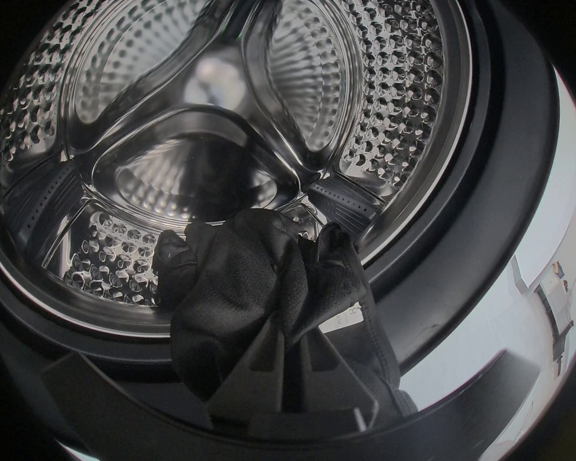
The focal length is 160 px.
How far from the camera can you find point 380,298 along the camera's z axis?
98 mm

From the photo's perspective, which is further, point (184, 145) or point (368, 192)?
point (368, 192)

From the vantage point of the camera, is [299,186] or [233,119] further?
[299,186]

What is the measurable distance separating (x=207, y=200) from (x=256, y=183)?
0.10 meters

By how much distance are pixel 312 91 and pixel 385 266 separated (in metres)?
0.29

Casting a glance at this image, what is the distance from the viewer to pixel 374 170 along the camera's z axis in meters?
0.24

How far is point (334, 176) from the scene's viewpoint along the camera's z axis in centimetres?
30.2

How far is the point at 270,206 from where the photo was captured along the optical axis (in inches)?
13.17

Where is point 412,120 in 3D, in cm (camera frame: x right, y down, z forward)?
(18.8, -16.5, 16.3)

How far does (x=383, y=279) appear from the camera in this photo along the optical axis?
101 millimetres

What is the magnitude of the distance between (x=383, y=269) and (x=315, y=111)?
28.5cm

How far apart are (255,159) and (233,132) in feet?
0.19

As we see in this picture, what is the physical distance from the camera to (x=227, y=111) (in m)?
0.18

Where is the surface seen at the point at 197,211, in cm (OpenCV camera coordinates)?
(-17.1, -3.6, 27.0)

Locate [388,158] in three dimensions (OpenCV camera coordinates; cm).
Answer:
(16.5, -11.8, 21.6)

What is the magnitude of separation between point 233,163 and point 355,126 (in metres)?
0.24

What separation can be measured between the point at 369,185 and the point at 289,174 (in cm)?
14.9

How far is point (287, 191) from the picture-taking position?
0.32 metres

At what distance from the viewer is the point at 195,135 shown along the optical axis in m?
0.18

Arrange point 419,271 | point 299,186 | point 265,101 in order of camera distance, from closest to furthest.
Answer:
point 419,271 < point 265,101 < point 299,186

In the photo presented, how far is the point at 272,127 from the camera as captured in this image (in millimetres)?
217

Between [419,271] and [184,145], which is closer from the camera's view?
[419,271]

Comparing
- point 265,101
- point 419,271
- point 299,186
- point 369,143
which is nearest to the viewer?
point 419,271
